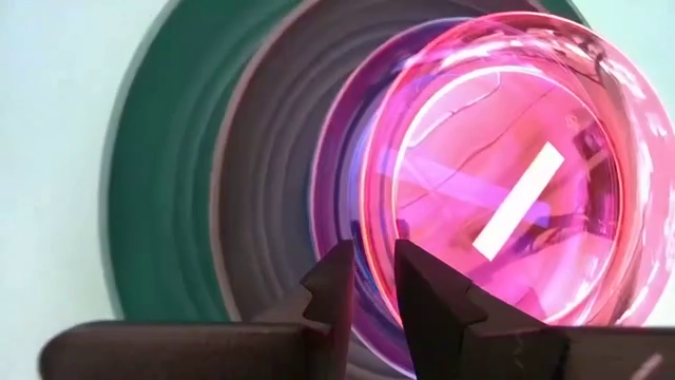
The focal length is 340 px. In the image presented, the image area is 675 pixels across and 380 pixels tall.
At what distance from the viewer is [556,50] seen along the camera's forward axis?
0.15m

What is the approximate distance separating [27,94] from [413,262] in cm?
14.6

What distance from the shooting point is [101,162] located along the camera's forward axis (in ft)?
0.42

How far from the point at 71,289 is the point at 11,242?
1.00 inches

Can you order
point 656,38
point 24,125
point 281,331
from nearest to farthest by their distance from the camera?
point 281,331 < point 24,125 < point 656,38

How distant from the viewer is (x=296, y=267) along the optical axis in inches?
5.35

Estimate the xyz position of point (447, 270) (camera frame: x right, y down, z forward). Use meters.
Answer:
(0.026, 0.019, 0.081)

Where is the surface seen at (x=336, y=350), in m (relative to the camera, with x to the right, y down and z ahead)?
(-0.001, 0.028, 0.061)

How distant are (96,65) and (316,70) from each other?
3.33 inches

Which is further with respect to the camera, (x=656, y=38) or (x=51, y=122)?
(x=656, y=38)

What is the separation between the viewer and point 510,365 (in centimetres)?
4.5

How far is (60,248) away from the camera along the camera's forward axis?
0.12 metres

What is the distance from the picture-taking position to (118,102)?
130 mm

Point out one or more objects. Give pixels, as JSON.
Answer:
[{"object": "translucent pink plate", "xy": [506, 181]}]

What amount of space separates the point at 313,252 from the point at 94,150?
3.65 inches

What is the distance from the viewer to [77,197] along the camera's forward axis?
0.13m

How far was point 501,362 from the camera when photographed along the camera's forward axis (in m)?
0.05

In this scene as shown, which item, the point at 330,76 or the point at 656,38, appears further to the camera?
the point at 656,38
